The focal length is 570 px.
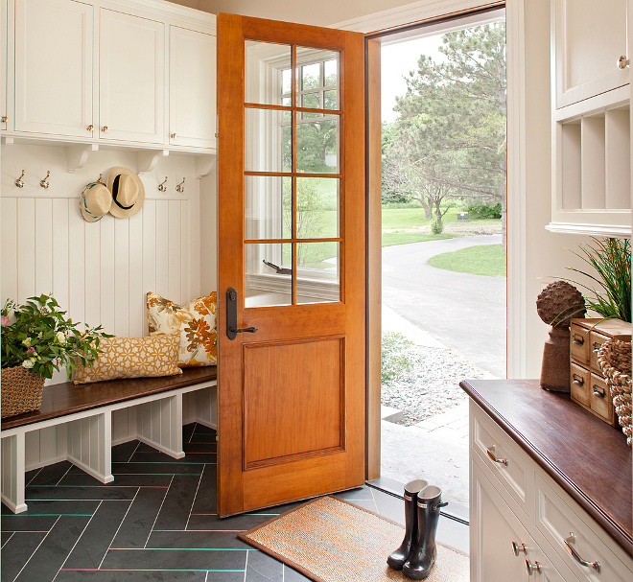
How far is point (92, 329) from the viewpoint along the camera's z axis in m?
3.33

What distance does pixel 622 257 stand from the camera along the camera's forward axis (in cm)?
166

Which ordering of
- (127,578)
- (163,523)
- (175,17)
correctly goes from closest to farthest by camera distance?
1. (127,578)
2. (163,523)
3. (175,17)

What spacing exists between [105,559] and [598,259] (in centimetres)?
226

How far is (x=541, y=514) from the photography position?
133 centimetres

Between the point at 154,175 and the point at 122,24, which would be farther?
the point at 154,175

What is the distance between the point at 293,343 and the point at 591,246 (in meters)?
1.37

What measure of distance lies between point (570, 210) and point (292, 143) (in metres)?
1.42

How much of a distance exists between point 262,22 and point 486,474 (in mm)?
2098

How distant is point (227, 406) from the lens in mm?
2635

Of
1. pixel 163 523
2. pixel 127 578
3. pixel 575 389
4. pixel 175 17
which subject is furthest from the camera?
pixel 175 17

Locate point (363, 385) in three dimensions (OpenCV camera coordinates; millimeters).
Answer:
(245, 490, 2949)

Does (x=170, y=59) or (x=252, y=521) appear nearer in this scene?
(x=252, y=521)

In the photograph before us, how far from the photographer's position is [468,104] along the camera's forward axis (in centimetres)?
477

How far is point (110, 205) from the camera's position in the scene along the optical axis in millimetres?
3312

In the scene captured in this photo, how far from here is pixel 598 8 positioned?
1453 millimetres

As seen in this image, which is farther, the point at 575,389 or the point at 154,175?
the point at 154,175

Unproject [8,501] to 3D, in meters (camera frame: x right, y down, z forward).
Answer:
(-1.49, 1.02, 2.76)

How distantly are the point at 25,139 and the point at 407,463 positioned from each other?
9.42ft

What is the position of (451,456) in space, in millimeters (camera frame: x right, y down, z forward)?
(894, 1100, 3791)

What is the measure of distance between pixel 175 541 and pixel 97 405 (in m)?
0.84

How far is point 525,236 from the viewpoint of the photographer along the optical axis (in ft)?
7.73

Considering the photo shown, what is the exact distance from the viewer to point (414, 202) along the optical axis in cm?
550
